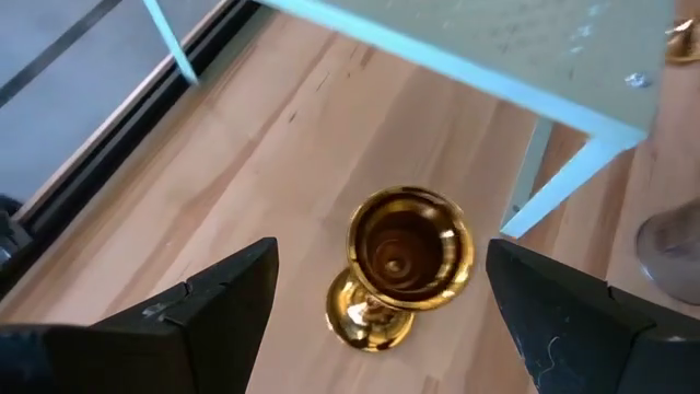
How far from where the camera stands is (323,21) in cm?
18.6

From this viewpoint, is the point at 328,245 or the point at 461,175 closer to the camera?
the point at 328,245

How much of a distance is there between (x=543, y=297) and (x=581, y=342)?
0.50 inches

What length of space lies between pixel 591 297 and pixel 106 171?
35.1 cm

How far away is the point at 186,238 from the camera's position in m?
0.287

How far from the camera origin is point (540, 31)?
0.582ft

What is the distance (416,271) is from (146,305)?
65 millimetres

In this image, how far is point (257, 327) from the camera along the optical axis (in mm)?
90

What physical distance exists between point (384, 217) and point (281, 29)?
1.121 ft

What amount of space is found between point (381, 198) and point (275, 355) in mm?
206

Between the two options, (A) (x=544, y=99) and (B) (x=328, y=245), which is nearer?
(A) (x=544, y=99)

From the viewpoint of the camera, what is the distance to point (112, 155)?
0.991 ft

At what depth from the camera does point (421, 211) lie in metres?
0.097

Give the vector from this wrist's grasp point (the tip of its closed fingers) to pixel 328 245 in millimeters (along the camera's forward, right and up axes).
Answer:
(179, -29, -18)

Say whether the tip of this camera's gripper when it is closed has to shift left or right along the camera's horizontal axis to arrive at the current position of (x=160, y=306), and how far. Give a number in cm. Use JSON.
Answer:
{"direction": "left", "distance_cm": 4.6}

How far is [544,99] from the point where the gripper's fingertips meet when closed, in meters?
0.118

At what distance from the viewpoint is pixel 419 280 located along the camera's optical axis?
0.096 metres

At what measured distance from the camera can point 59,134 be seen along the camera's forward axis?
4.121 feet

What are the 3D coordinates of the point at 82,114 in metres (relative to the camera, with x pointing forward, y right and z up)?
(1.287, -0.990, 0.314)

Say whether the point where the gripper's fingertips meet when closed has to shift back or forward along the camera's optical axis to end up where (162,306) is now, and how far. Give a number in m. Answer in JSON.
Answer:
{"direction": "back", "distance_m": 0.044}

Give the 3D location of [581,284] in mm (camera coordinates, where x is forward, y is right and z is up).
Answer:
(75, 49, -18)

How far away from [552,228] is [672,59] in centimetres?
25.4

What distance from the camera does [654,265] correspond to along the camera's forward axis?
28.0 centimetres

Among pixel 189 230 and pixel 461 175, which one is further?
pixel 461 175

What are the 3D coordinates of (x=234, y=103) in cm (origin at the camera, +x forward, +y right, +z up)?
(33.7, -11.2, 9.2)

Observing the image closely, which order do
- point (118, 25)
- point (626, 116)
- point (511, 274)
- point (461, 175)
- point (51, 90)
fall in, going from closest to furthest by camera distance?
point (511, 274) → point (626, 116) → point (461, 175) → point (51, 90) → point (118, 25)

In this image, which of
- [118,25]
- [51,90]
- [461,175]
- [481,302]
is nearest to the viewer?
[481,302]
